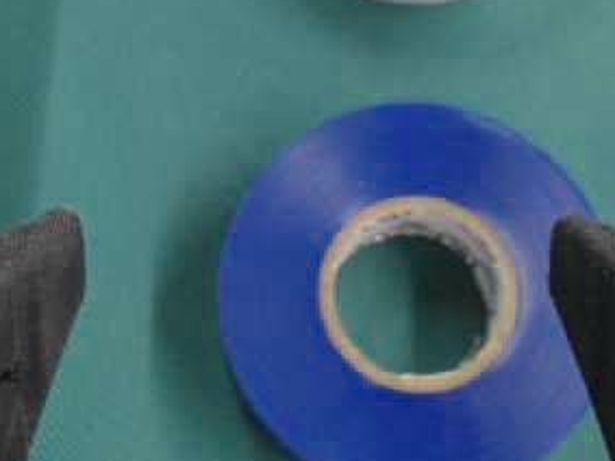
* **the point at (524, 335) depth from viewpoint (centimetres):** 26
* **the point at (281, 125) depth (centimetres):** 28
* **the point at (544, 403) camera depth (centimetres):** 25
